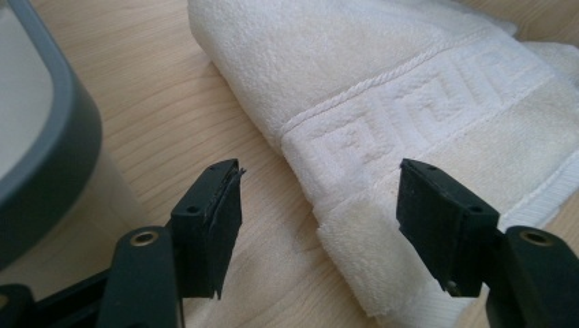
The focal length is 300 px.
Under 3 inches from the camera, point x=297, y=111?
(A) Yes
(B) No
B
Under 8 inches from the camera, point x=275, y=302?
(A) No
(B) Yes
B
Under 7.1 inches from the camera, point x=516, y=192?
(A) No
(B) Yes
B
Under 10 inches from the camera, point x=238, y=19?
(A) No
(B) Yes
B
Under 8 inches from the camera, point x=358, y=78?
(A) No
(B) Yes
B
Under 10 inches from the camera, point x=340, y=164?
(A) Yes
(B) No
A
